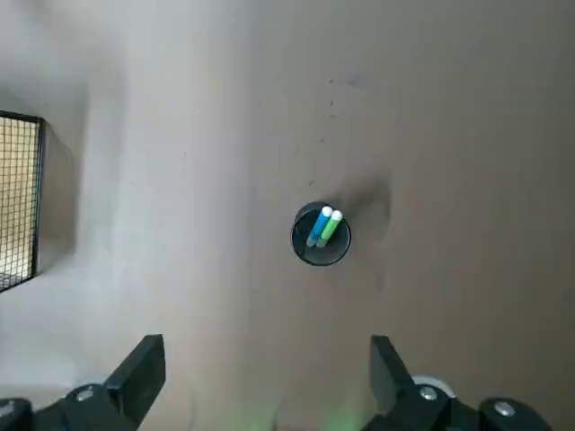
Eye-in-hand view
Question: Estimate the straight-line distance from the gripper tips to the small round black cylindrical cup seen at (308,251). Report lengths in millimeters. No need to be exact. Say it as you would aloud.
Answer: Four hundred twenty-one millimetres.

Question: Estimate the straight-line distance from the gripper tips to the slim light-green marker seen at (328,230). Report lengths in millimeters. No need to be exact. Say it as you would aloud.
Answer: Three hundred seventy-eight millimetres.

